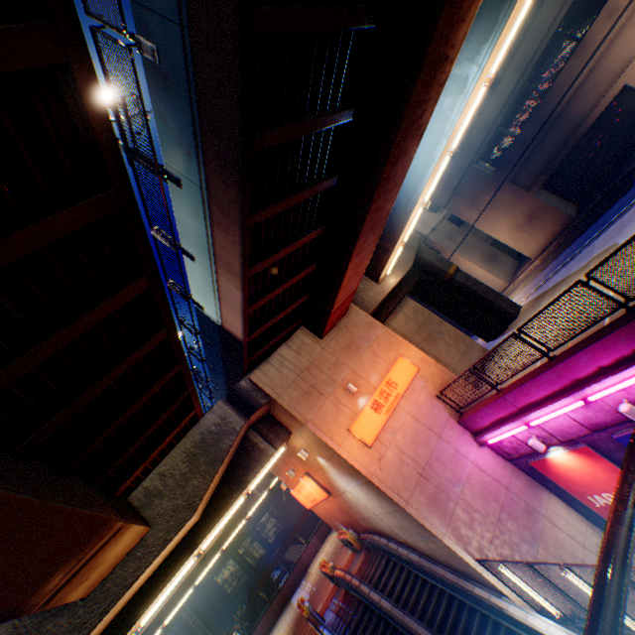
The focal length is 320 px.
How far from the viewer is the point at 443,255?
31.9 meters

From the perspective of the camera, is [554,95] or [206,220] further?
[554,95]

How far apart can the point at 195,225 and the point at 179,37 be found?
401 cm

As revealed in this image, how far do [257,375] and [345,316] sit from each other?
5.31 meters

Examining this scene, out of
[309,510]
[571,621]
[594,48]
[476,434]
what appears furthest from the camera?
[309,510]

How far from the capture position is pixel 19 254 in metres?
3.79

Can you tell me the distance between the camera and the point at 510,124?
23.8 meters

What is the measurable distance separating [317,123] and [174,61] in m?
2.86

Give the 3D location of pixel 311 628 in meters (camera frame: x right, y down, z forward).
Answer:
(-0.32, 15.54, 15.87)

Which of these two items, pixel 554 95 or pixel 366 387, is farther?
pixel 554 95

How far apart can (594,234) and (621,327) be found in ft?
43.3

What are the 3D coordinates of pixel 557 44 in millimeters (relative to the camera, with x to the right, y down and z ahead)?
(15117, -17246, 20031)

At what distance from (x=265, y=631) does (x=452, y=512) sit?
70.0 ft

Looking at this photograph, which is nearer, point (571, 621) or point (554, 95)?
point (571, 621)

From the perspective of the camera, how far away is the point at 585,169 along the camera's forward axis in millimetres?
23375

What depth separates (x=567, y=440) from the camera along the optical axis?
10461 millimetres

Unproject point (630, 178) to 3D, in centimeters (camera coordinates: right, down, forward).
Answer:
(1852, -825, 1878)

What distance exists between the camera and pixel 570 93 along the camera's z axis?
20.2 m

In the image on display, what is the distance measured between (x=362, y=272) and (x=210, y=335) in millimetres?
6764

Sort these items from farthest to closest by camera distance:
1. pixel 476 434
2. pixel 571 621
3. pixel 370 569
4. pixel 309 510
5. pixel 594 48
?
pixel 309 510 > pixel 594 48 > pixel 370 569 > pixel 476 434 > pixel 571 621

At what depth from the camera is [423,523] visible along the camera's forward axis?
11.1 m

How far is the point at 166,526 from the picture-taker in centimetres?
1003

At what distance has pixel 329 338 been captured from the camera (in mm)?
14797
